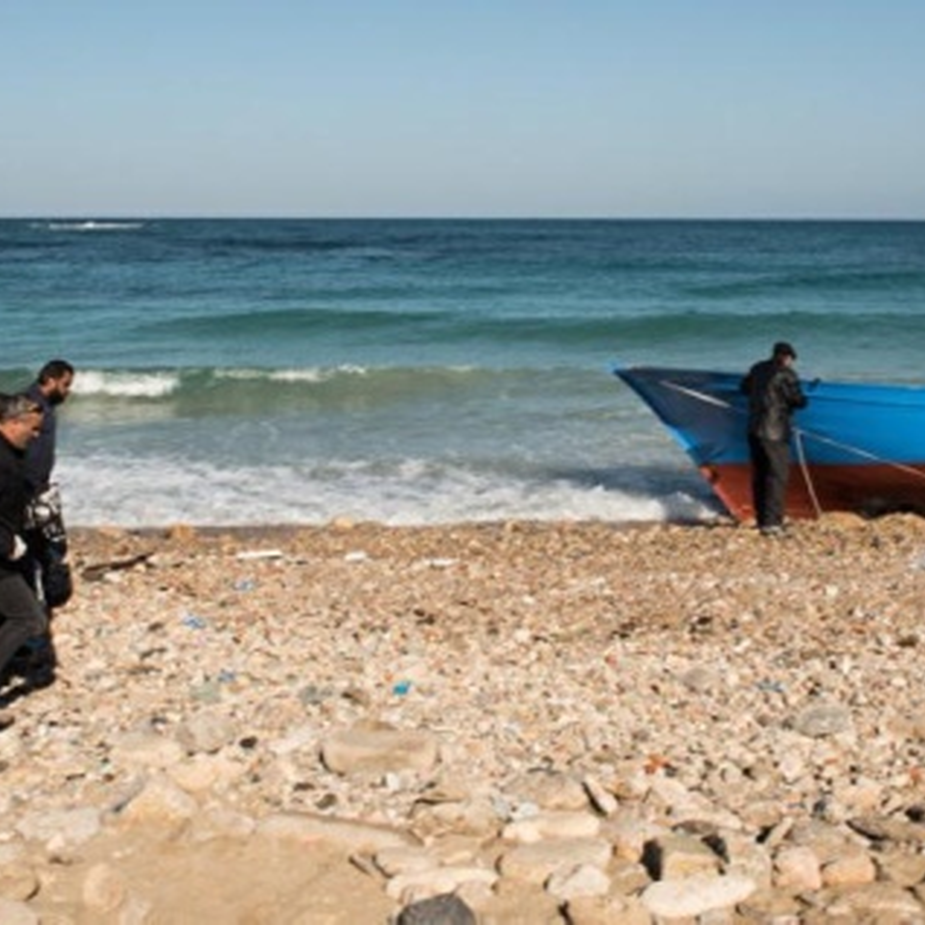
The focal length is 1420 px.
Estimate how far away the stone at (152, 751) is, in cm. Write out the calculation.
Endpoints: (109, 753), (186, 753)
Real size ≈ 33.5 cm
Apparent size = 186 − 109 = 77 px
Distance = focal length × real size / apparent size = 1420 × 33.5 / 77 = 617.8 cm
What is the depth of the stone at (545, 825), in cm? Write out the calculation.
Endpoints: (500, 831), (602, 821)
Real size ≈ 38.8 cm
Apparent size = √((602 − 500)² + (831 − 821)²) = 102 px
Distance = focal length × real size / apparent size = 1420 × 38.8 / 102 = 540.2 cm
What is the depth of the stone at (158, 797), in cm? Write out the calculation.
Endpoints: (121, 805), (197, 807)
Real size ≈ 30.1 cm
Apparent size = √((197 − 121)² + (807 − 805)²) = 76 px
Distance = focal length × real size / apparent size = 1420 × 30.1 / 76 = 562.4 cm
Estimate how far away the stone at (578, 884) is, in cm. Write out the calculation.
Endpoints: (546, 889), (610, 878)
Real size ≈ 22.8 cm
Apparent size = √((610 − 546)² + (889 − 878)²) = 65 px
Distance = focal length × real size / apparent size = 1420 × 22.8 / 65 = 498.1 cm
